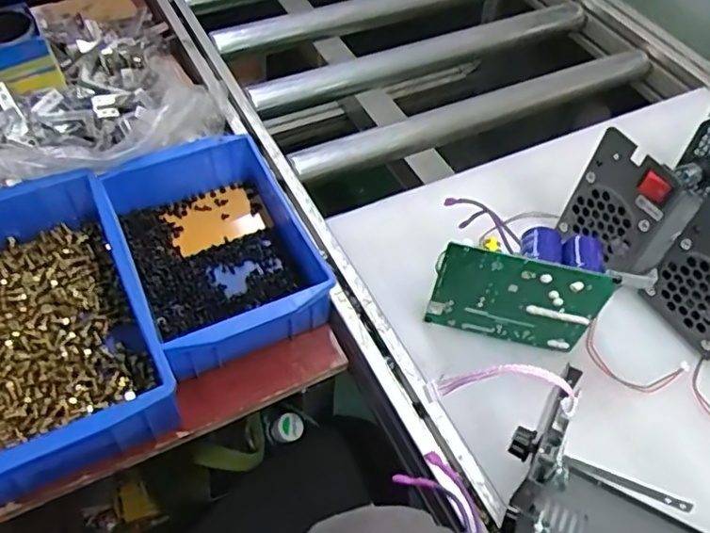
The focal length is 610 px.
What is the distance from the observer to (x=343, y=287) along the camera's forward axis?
0.62 meters

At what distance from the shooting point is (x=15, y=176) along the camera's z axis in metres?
0.62

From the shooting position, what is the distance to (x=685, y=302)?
1.866ft

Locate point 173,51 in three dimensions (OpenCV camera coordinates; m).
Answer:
(-0.266, -0.315, 0.889)

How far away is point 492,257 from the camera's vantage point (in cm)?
49.7

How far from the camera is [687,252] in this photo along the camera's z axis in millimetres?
549

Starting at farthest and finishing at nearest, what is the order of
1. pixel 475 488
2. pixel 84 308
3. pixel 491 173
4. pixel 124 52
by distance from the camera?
pixel 124 52
pixel 491 173
pixel 84 308
pixel 475 488

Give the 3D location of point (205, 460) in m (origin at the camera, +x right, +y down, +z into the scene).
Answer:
(-0.163, 0.212, 0.663)

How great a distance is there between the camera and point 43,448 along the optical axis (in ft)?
1.49

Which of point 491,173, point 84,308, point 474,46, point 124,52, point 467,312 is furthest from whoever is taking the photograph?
point 474,46

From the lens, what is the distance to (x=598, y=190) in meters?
0.59

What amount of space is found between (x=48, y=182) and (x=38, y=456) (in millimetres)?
302

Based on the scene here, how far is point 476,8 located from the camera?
3.777ft

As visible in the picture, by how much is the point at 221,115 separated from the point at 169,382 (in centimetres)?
39.9

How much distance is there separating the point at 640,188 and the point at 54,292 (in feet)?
1.90

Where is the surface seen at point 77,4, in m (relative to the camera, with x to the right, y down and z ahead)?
(-0.472, -0.446, 1.031)

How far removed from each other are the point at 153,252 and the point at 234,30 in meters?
0.45

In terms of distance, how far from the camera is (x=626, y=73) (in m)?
0.92

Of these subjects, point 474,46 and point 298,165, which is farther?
point 474,46

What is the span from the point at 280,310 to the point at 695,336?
39.4 cm

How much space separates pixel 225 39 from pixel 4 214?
1.499 ft

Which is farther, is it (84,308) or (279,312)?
(84,308)
